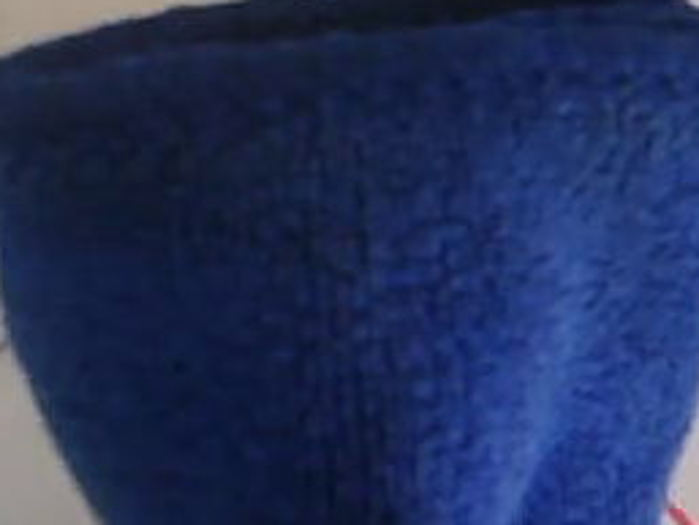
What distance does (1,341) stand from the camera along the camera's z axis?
211 millimetres

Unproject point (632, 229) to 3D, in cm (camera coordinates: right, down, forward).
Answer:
(2.1, -0.2, 10.0)

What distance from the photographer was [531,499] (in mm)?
104

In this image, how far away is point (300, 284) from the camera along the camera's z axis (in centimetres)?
8.8

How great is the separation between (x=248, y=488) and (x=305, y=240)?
0.059ft

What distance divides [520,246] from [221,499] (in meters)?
0.027

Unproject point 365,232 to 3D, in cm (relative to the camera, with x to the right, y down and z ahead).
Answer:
(0.1, -0.2, 8.8)

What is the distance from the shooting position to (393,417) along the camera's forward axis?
3.59 inches

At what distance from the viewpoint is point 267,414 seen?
9.0 cm

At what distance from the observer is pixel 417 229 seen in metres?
0.089

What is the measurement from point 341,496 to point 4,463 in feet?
0.418

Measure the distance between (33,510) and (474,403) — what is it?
0.129 metres

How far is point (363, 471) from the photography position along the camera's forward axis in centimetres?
9.2

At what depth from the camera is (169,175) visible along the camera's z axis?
8.6 cm

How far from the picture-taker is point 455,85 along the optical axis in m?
0.089

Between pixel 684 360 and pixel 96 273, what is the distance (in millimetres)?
48

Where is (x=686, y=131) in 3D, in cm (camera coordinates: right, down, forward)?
(2.5, -1.0, 10.0)
